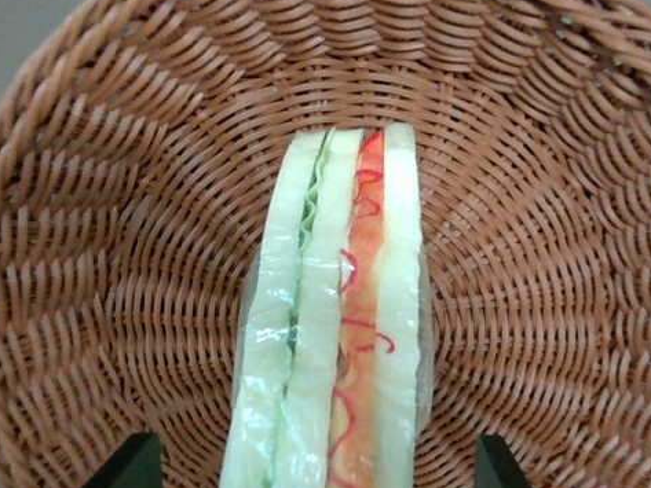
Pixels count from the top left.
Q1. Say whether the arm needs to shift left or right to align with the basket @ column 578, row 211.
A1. Pretty sure it's right.

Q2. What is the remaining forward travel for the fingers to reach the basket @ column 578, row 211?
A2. Something like 7 cm.

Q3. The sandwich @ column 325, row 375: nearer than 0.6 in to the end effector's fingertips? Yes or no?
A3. No

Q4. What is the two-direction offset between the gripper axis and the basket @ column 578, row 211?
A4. Shift 10 cm right and 7 cm up.

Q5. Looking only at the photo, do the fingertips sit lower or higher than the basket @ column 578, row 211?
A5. In the photo, the fingertips appear lower than the basket @ column 578, row 211.

